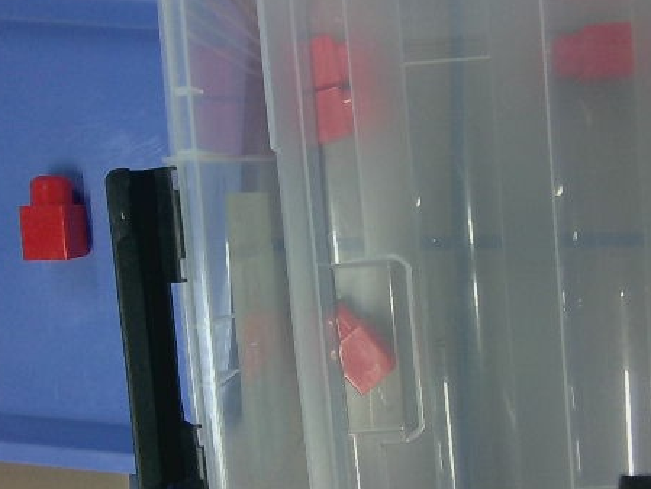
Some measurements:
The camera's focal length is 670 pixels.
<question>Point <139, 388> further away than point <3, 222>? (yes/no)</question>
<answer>no</answer>
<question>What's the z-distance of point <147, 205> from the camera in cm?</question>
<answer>about 29.5 centimeters</answer>
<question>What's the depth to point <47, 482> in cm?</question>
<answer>about 50.7 centimeters</answer>
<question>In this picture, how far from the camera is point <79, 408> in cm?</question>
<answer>about 50.0 centimeters</answer>
